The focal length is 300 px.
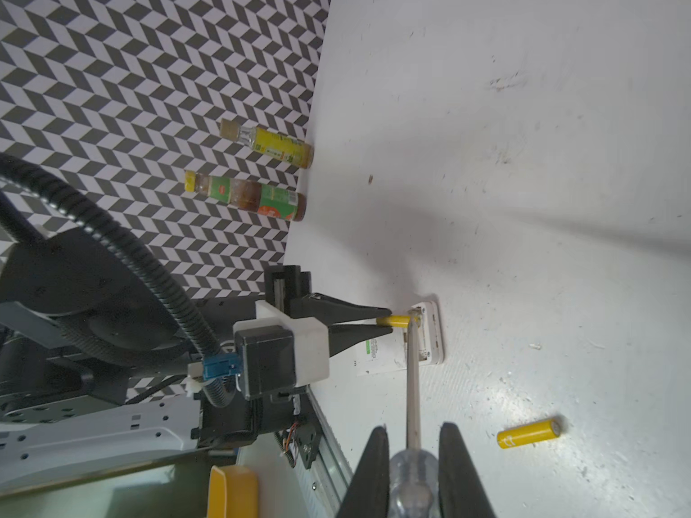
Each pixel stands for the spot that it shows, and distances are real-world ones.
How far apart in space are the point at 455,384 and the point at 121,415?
0.423 metres

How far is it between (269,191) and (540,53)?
485 mm

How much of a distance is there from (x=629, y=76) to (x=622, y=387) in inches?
6.41

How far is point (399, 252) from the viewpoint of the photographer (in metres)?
0.321

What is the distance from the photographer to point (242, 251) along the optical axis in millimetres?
767

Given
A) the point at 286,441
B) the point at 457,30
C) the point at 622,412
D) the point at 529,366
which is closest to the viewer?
the point at 622,412

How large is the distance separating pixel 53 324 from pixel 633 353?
0.338 metres

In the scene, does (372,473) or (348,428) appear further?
(348,428)

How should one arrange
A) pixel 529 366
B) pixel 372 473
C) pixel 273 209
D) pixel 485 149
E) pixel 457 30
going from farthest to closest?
1. pixel 273 209
2. pixel 457 30
3. pixel 485 149
4. pixel 529 366
5. pixel 372 473

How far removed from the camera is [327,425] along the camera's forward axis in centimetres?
42.7

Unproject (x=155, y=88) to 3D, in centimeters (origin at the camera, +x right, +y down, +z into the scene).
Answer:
(-32.9, -28.3, 62.8)

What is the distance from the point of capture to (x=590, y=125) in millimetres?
162

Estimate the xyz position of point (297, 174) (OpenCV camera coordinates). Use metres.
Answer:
(-0.104, -0.186, 0.757)

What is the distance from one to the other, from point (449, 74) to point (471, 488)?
324 millimetres

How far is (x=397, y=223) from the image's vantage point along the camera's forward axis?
333 mm

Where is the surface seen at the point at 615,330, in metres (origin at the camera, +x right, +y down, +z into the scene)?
(0.145, 0.036, 0.136)

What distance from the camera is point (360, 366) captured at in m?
0.363

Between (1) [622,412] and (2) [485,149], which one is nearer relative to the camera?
(1) [622,412]

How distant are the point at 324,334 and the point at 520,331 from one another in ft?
0.427

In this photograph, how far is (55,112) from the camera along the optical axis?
0.592 meters

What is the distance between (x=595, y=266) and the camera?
14.9cm

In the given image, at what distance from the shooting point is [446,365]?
0.240 meters

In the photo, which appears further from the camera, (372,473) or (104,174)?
(104,174)
